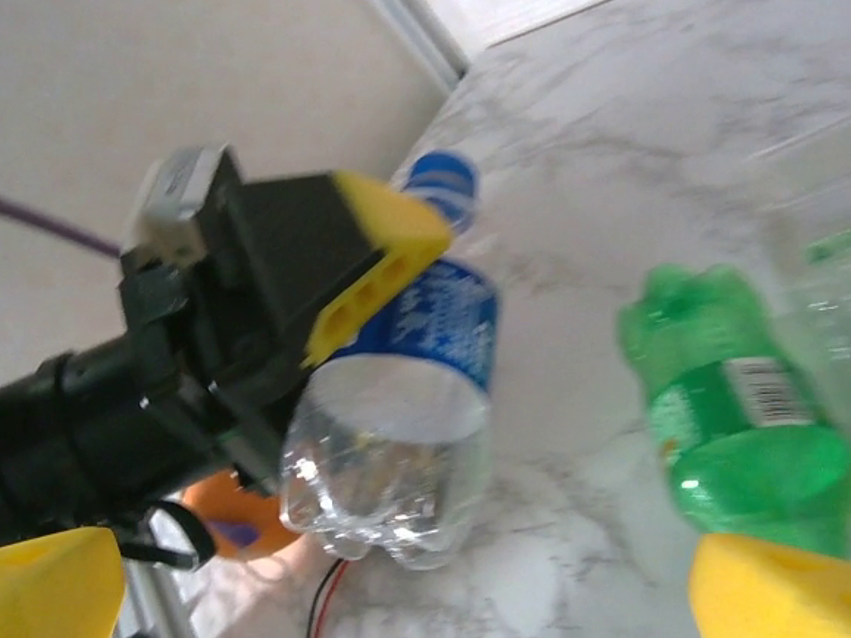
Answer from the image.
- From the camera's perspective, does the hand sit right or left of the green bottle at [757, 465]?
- left
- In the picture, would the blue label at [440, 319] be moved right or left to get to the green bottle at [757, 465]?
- right
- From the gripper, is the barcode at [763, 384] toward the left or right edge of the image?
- right
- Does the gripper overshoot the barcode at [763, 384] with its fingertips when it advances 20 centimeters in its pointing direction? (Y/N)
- Y
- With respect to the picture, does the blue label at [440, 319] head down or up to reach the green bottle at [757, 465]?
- down
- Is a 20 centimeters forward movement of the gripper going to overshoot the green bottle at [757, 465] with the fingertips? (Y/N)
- Y
